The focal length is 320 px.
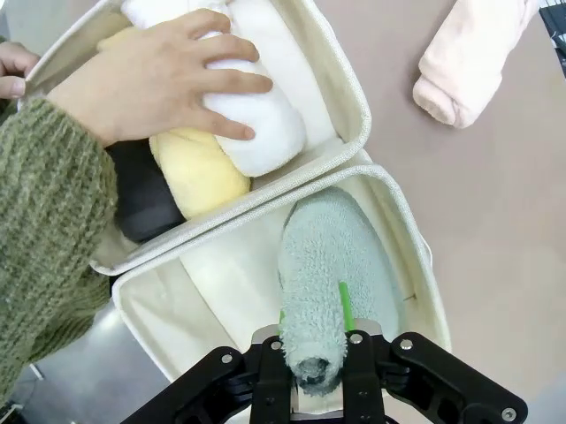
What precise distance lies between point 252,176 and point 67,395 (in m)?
2.990

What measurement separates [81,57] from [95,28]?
0.048 metres

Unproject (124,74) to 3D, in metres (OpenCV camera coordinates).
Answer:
(-0.111, -0.099, 0.193)

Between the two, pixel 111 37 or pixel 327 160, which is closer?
pixel 327 160

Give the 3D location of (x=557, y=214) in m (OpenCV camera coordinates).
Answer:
(0.394, -0.001, 0.334)

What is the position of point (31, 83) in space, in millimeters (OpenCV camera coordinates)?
(-247, -130, 228)

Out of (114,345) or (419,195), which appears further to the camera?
(114,345)

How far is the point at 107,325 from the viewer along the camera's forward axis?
64.48 inches

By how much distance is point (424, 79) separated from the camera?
0.270 metres

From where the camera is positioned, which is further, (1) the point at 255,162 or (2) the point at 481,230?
(2) the point at 481,230

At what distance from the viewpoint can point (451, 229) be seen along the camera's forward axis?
36.0 centimetres

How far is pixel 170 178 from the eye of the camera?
0.293 meters

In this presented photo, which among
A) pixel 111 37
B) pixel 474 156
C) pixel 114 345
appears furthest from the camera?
pixel 114 345

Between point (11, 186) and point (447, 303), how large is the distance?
48.1 centimetres

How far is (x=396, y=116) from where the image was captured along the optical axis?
332 mm

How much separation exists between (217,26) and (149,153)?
14.6cm

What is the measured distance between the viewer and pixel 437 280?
380mm

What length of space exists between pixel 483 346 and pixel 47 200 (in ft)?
1.853

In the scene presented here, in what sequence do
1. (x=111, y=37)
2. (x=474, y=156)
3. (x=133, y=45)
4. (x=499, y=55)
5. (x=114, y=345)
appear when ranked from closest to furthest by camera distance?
1. (x=133, y=45)
2. (x=499, y=55)
3. (x=111, y=37)
4. (x=474, y=156)
5. (x=114, y=345)

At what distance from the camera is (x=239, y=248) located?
391mm

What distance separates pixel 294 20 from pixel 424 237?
292mm

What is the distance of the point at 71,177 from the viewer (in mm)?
174

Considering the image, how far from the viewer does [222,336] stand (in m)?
0.408
